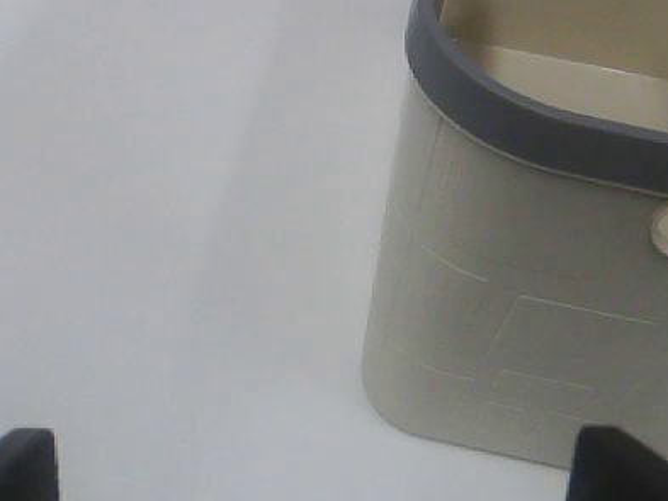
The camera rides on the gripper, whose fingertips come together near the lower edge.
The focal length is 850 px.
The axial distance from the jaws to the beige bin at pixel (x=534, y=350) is 18.4 cm.
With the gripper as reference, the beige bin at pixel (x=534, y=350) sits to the right.
